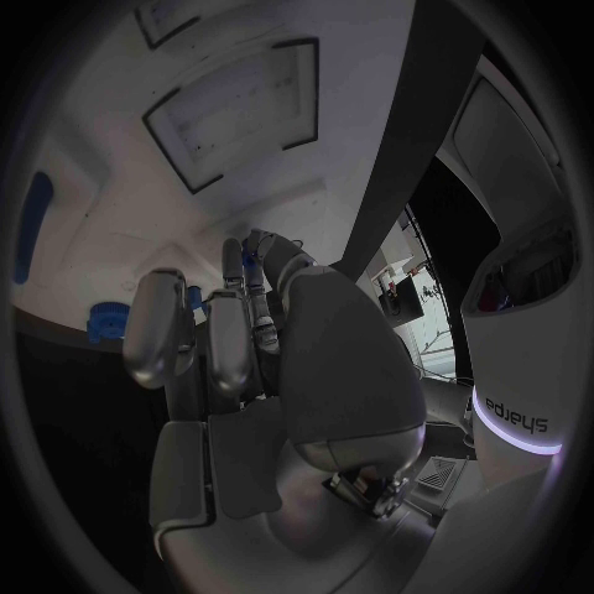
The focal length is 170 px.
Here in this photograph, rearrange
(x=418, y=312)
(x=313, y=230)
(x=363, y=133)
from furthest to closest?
(x=418, y=312) > (x=313, y=230) > (x=363, y=133)

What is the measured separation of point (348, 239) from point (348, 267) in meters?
0.121

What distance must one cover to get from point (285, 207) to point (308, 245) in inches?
2.78

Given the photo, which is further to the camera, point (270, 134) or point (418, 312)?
point (418, 312)

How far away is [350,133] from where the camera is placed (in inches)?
3.41

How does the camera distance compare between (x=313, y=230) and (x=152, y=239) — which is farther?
(x=313, y=230)

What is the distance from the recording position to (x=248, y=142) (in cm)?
6.1

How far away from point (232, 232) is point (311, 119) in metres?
0.088

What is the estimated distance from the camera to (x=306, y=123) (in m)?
0.060

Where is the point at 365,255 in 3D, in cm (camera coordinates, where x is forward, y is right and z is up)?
(31.2, 14.7, 6.6)

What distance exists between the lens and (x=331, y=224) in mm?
174

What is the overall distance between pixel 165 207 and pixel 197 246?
42 millimetres

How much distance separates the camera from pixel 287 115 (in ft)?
0.183

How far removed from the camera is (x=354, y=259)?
30.4cm

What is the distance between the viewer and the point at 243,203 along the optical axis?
4.28 inches

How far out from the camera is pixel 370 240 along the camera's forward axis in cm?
26.0

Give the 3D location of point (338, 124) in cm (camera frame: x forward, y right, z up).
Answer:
(8.0, 2.8, 8.5)

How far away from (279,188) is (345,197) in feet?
0.235

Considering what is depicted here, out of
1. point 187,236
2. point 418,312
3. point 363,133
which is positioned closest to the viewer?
point 363,133

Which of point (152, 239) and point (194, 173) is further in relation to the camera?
point (152, 239)

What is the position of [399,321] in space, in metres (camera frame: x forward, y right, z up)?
(1.563, 1.143, -0.213)

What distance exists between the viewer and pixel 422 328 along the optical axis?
2.928 metres

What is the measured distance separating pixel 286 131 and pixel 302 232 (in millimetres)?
98
